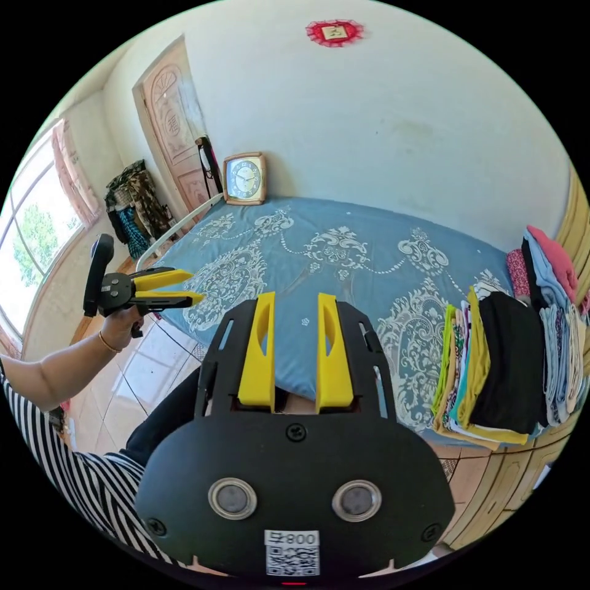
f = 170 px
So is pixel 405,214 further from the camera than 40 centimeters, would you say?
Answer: Yes
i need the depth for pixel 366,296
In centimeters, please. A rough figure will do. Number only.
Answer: 67
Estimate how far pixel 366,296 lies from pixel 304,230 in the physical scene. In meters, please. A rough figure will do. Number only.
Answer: 0.57
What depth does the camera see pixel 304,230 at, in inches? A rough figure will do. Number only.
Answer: 39
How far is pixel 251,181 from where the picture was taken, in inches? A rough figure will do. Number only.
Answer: 49
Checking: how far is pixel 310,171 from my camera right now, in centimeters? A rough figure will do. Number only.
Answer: 108
